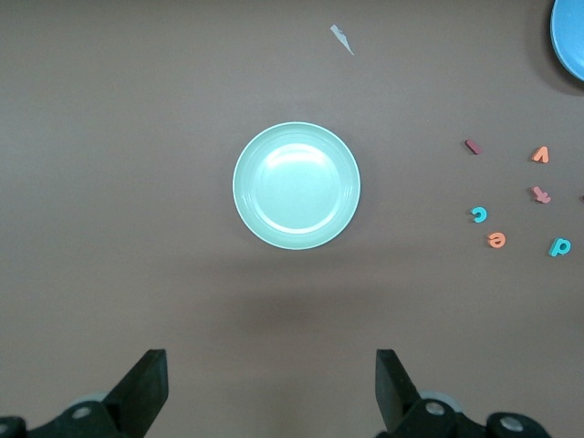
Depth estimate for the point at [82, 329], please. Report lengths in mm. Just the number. 609
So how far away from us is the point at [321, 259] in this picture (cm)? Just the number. 58.3
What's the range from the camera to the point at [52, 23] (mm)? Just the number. 548
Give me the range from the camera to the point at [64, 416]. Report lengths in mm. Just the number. 102
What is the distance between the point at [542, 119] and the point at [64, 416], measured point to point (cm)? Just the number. 67.2
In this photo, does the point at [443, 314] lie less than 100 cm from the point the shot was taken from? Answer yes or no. yes
